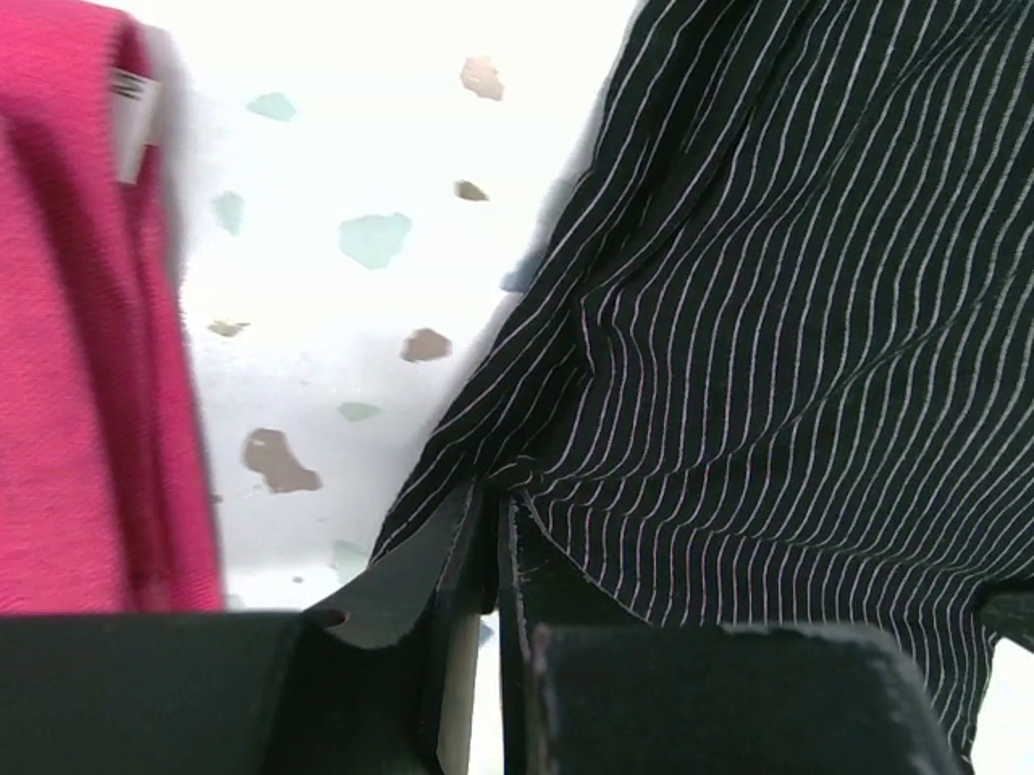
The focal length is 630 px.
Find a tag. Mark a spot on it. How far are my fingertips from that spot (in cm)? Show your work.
Where the fingertips would meet: at (492, 496), depth ≈ 14.8 cm
Tag: at (134, 92), depth ≈ 10.0 cm
Forward = object depth - fingertip depth = 10.0 - 14.8 = -4.8 cm
Right of the fingertips ≈ -5.5 cm
Down from the fingertips ≈ -7.3 cm
Total distance = √(forward² + right² + down²) = √((-4.8)² + (-5.5)² + (-7.3)²) = 10.3 cm
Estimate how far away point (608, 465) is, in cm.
16.0
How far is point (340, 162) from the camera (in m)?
0.119
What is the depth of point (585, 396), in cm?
15.2
